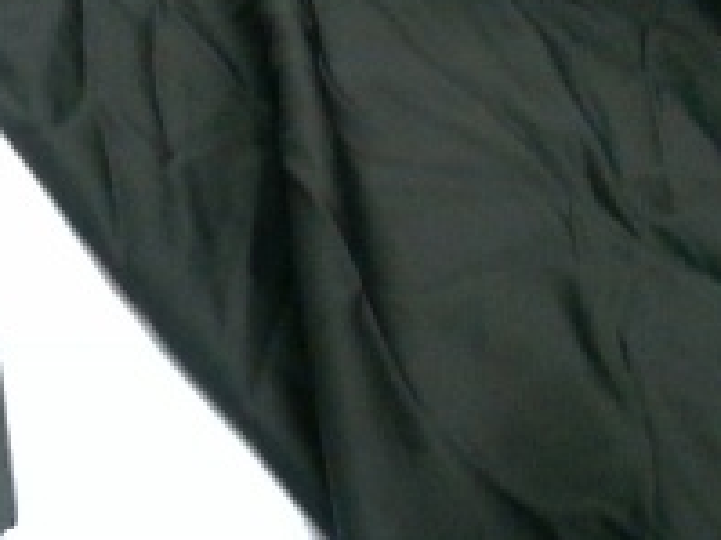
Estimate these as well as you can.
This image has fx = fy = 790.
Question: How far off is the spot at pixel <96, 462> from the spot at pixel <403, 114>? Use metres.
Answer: 0.106 m

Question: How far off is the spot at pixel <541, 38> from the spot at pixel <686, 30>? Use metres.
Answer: 0.046 m

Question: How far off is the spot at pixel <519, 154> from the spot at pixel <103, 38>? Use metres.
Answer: 0.097 m

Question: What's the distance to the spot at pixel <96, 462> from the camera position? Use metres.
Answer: 0.119 m

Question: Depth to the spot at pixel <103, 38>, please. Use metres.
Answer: 0.169 m

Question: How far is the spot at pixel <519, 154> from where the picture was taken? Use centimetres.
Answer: 18.7 cm

